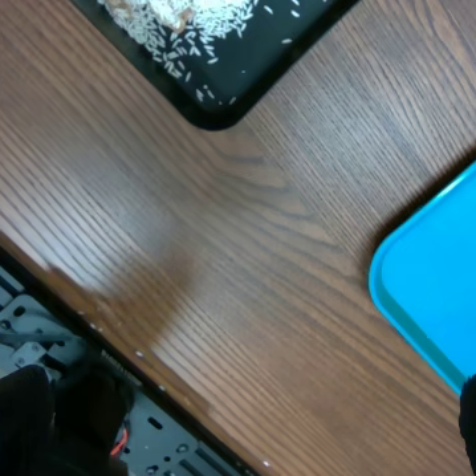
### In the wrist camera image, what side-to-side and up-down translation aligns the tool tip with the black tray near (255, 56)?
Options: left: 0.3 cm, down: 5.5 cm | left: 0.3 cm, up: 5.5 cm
left: 0.3 cm, up: 5.5 cm

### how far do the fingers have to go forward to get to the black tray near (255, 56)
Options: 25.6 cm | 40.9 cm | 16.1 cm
25.6 cm

